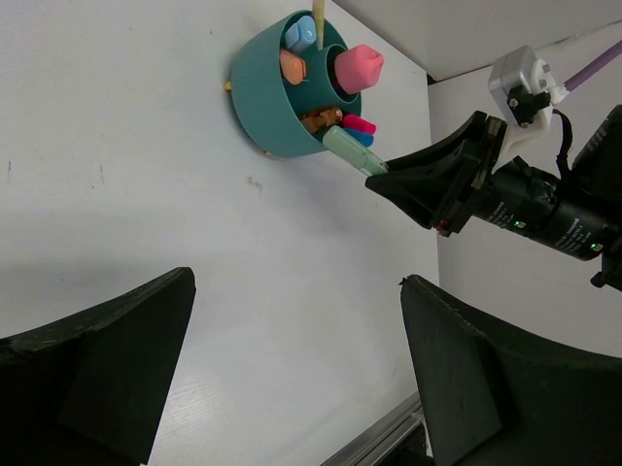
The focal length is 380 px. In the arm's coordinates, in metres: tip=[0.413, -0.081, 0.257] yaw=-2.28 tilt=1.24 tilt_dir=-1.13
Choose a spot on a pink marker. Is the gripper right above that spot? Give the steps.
Pink marker: at (360, 63)
Spot straight below the gripper: (72, 285)
Offset right in the image ~ 0.179 m
Offset up in the image ~ 0.218 m
Image right, in the arm's axes = (cos(yaw), sin(yaw)) = (cos(-2.28), sin(-2.28)) = (-0.651, -0.759)
Image up, in the arm's axes = (-sin(yaw), cos(yaw)) = (0.759, -0.651)
Move = offset right * image right + offset up * image up = 0.179 * (-0.651, -0.759) + 0.218 * (0.759, -0.651) = (0.049, -0.278) m
Target = tip + move = (0.413, -0.081) + (0.049, -0.278) = (0.462, -0.359) m
Length of the move = sqrt(0.049**2 + (-0.278)**2) = 0.282 m
Lined up (within 0.02 m)? 0.282 >= 0.02, so no
